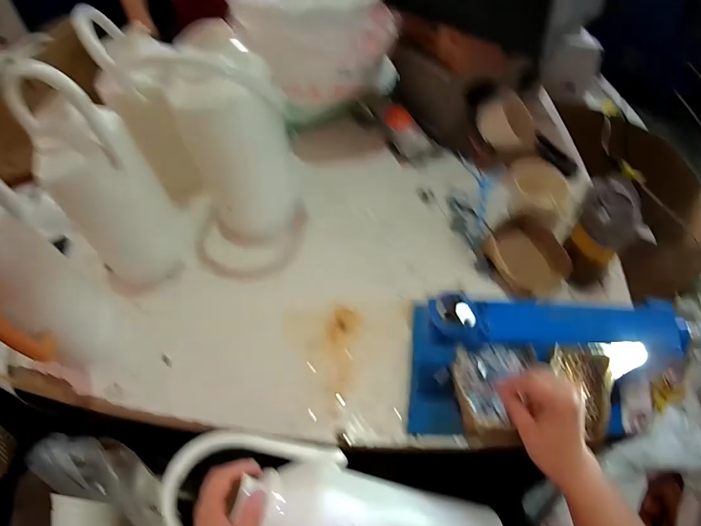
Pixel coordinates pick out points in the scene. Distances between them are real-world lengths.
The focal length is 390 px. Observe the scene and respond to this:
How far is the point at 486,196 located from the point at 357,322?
359 millimetres

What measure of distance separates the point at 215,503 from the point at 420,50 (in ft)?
2.626

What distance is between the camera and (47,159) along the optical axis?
17.04 inches

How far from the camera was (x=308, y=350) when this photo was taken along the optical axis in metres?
0.575

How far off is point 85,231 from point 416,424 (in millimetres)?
599

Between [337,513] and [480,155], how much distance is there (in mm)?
677

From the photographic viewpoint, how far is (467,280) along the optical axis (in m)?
0.633

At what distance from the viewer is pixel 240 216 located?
697 millimetres

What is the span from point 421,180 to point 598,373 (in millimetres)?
472

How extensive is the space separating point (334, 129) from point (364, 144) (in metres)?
0.090

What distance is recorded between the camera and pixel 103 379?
21.50 inches

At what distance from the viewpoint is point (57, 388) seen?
541 millimetres

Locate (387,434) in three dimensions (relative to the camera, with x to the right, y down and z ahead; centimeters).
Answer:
(5.5, 23.1, 49.8)

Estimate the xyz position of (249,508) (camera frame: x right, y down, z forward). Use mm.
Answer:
(-97, 249, 334)

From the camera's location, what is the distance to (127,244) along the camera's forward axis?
597mm

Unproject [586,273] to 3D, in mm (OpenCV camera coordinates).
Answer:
(428, 11, 620)

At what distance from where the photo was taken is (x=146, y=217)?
1.933ft

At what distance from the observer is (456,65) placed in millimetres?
643
